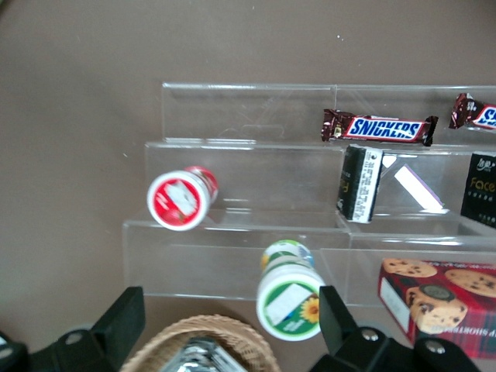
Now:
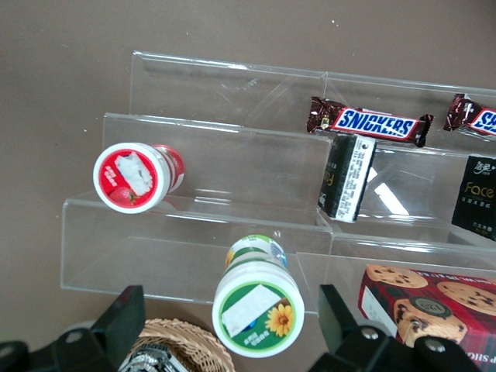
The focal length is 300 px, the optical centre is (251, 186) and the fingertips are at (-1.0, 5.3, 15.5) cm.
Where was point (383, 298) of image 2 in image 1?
[397, 287]
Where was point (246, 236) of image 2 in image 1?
[277, 242]
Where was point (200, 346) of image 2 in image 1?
[241, 336]
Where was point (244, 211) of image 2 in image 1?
[272, 218]
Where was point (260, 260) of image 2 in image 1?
[292, 262]
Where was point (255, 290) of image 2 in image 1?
[290, 288]
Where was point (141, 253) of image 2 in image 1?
[189, 260]
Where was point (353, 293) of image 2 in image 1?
[373, 283]
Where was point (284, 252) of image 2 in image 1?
[310, 251]
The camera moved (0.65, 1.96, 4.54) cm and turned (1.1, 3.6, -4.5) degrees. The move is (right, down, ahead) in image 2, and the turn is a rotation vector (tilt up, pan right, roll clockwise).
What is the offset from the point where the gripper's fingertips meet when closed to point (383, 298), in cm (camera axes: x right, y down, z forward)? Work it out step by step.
In image 1: (397, 287)
Lens distortion: small
With the camera's turn undone = (397, 287) rotated by (-1.1, -3.6, 4.5) degrees = (367, 301)
Shift in x = 367 − 383 = -16 px
Pixels from centre = 367 − 251 = 116 px
Depth = (focal length × move right − pixels from centre × move ahead) / shift = (300 × 0.65 − 116 × 4.54) / (-16) = (195 − 526.64) / (-16) = -331.64 / (-16) = 20.7 cm
Right of the camera = (x − centre x) × depth / focal length = (383 − 251) × 20.7 / 300 = 9.1 cm
Down from the camera = (y − centre y) × depth / focal length = (298 − 186) × 20.7 / 300 = 7.7 cm
Offset = (right, down, depth) − fingertips = (9.1, 7.7, 20.7) − (-1.0, 5.3, 15.5) = (10.1, 2.4, 5.2) cm
Between the fingers? no
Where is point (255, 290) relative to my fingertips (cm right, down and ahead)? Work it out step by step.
In image 1: (290, 288)
Lens distortion: small
With the camera's turn undone = (290, 288) rotated by (-1.1, -3.6, 4.5) degrees = (263, 296)
Shift in x = 263 − 255 = 8 px, too small to triangulate
Depth by eye ≈ 17.2 cm
Right of the camera = (x − centre x) × depth / focal length = (255 − 251) × 17.2 / 300 = 0.2 cm
Down from the camera = (y − centre y) × depth / focal length = (290 − 186) × 17.2 / 300 = 6.0 cm
Offset = (right, down, depth) − fingertips = (0.2, 6.0, 17.2) − (-1.0, 5.3, 15.5) = (1.2, 0.7, 1.7) cm
Between the fingers? no
